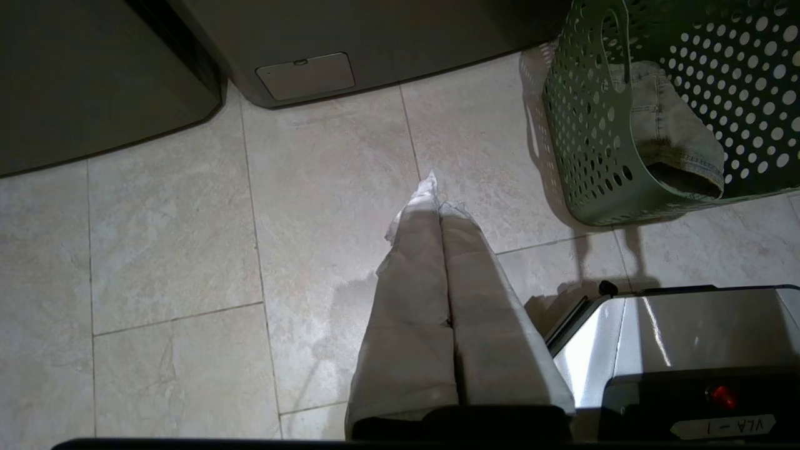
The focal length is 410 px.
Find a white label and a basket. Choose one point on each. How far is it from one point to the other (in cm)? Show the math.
White label: at (748, 425), depth: about 43.5 cm
Basket: at (723, 42), depth: about 59.1 cm
Difference in the image plane: about 50.0 cm
Depth difference = 59.1 - 43.5 = 15.6 cm
Straight-line distance = sqrt(difference in the image plane^2 + depth difference^2) = sqrt(50.0^2 + 15.6^2) = 52.4 cm
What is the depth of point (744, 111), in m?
0.569
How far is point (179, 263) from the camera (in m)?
0.738
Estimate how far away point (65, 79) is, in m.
0.590
